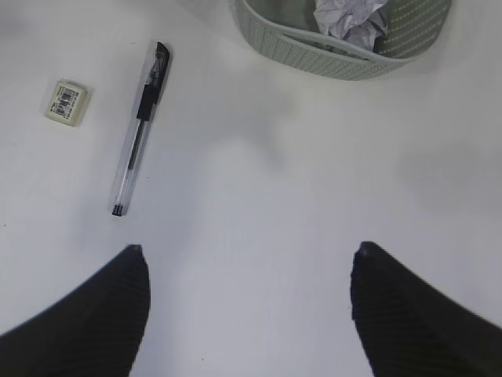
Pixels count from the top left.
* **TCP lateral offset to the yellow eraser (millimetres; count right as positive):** -145
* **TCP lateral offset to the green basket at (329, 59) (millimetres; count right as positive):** 62
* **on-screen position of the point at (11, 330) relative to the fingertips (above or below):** below
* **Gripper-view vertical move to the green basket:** up
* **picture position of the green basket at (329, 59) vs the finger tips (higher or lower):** higher
